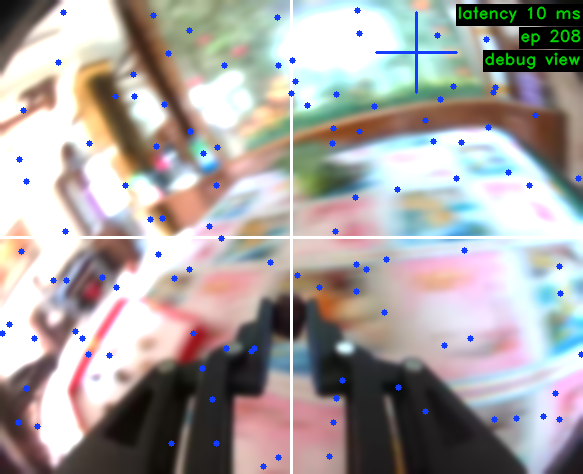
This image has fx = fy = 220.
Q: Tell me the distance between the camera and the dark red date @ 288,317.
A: 10.9 cm.
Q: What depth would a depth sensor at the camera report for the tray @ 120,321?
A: 33.0 cm.
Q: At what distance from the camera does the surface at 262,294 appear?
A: 26.6 cm.
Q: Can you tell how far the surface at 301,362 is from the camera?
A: 17.8 cm.
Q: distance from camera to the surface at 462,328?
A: 13.1 cm.
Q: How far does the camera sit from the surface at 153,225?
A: 190.0 cm.
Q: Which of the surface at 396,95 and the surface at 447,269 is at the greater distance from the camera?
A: The surface at 396,95.
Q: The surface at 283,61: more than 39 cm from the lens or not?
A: Yes.
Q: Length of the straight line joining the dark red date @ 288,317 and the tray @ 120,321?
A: 41.2 cm.
